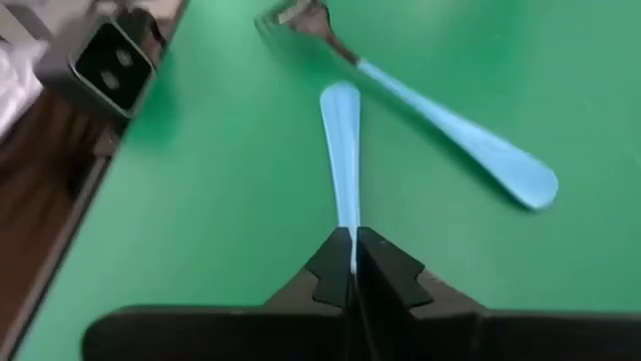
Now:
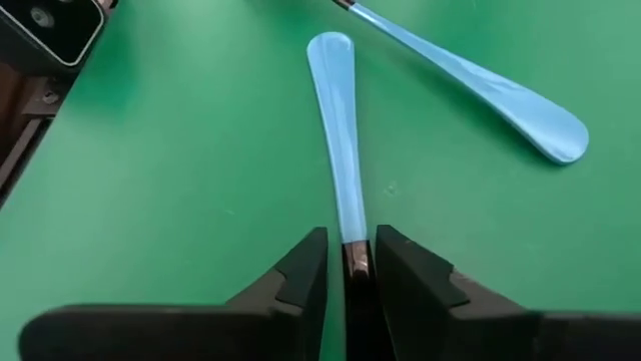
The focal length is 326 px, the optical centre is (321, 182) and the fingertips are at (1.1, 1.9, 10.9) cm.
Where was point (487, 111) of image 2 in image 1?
[471, 161]
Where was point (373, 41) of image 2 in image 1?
[377, 93]
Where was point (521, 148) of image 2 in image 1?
[499, 194]
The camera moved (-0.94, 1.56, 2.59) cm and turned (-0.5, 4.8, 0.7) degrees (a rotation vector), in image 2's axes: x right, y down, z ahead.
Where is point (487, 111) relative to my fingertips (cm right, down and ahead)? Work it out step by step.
Same point in image 1: (471, 161)
Lens distortion: small
With the camera's turn undone = (471, 161) rotated by (0.5, -4.8, -0.7) degrees = (439, 157)
Disparity in x = 439 - 487 = -48 px
Pixels from centre = 439 - 321 = 118 px
Depth = (focal length * move right - pixels from centre * move ahead) / disparity = (326 * (-0.94) - 118 * 2.59) / (-48) = (-306.44 - 305.62) / (-48) = -612.06 / (-48) = 12.8 cm
Right of the camera = (x - centre x) * depth / focal length = (487 - 321) * 12.8 / 326 = 6.5 cm
Down from the camera = (y - centre y) * depth / focal length = (111 - 182) * 12.8 / 326 = -2.8 cm
Offset = (right, down, depth) - fingertips = (6.5, -2.8, 12.8) - (1.1, 1.9, 10.9) = (5.4, -4.7, 1.9) cm
Is that point where the fingertips would close? no
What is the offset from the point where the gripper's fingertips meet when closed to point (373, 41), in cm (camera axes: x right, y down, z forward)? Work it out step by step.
Same point in image 1: (377, 93)
Lens distortion: small
With the camera's turn undone = (377, 93) rotated by (0.5, -4.8, -0.7) degrees = (348, 90)
Disparity in y = 90 - 41 = 49 px
Pixels from centre = 90 - 182 = -92 px
Depth = (focal length * move down - pixels from centre * move ahead) / disparity = (326 * 1.56 - (-92) * 2.59) / 49 = (508.56 - (-238.28)) / 49 = 746.84 / 49 = 15.2 cm
Right of the camera = (x - centre x) * depth / focal length = (373 - 321) * 15.2 / 326 = 2.4 cm
Down from the camera = (y - centre y) * depth / focal length = (41 - 182) * 15.2 / 326 = -6.6 cm
Offset = (right, down, depth) - fingertips = (2.4, -6.6, 15.2) - (1.1, 1.9, 10.9) = (1.3, -8.5, 4.3) cm
Is that point where the fingertips would close? no
